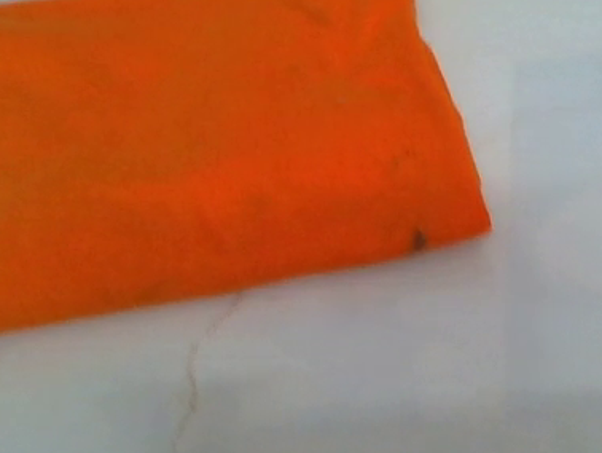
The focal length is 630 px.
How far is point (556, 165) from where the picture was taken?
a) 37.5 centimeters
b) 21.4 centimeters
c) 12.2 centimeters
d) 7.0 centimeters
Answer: b
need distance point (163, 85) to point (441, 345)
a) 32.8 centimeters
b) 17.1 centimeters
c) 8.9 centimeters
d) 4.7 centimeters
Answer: b
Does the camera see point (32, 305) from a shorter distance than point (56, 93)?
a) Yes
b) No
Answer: a
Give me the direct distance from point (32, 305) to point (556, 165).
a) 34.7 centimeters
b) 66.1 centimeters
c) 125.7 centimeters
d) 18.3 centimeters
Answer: d
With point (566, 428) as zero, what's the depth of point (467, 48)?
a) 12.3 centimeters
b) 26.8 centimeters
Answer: a
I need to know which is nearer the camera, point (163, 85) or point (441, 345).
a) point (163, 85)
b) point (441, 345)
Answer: b
